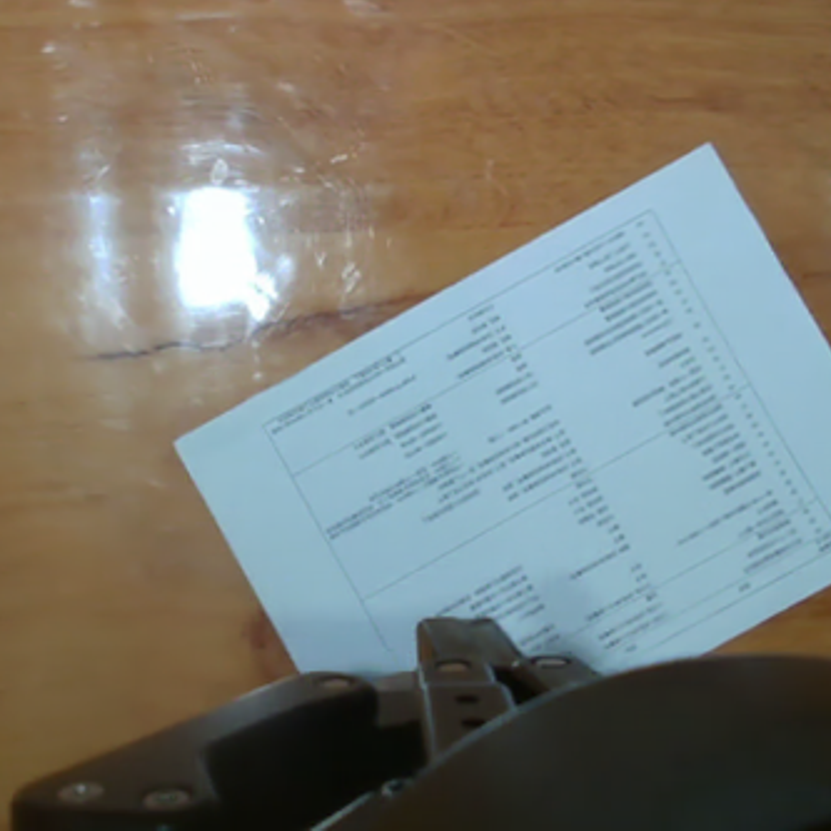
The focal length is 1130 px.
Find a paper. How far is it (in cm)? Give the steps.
Position in the image: (577, 460)
Endpoints: (282, 634), (819, 336)
Size in pixels = sqrt((819 - 282)^2 + (634 - 336)^2) = 614 px
Real size ≈ 29.6 cm
Depth = focal length * real size / size in pixels = 1130 * 29.6 / 614 = 54.5 cm
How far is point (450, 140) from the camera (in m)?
0.55
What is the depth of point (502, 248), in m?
0.55
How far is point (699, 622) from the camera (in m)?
0.54
